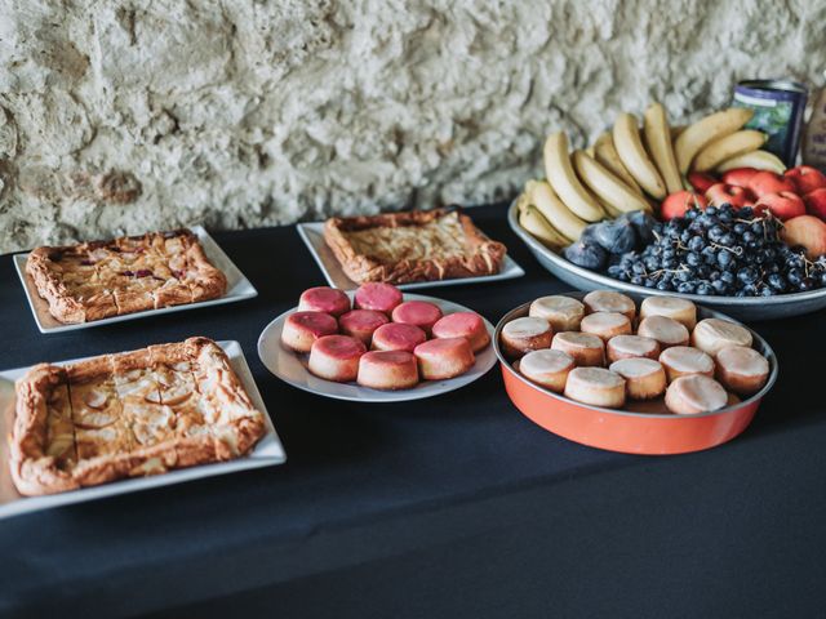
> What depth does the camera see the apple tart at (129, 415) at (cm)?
About 116.3 cm
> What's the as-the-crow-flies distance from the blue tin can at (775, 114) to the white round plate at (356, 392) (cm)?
About 85.0 cm
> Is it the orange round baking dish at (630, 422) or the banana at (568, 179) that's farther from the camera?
The banana
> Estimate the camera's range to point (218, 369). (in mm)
About 1218 mm
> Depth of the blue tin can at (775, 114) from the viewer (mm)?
About 1720 mm
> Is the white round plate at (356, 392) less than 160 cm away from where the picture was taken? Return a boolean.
True
